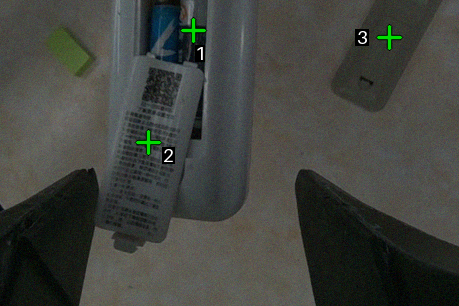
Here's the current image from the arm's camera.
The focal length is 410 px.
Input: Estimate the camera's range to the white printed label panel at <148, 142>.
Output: 12.8 centimeters
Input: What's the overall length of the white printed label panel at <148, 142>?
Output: 5.5 centimeters
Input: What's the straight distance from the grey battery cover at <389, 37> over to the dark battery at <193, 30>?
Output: 27.8 centimeters
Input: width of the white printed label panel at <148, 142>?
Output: 2.3 centimeters
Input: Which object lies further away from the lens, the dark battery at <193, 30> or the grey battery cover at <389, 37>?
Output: the grey battery cover
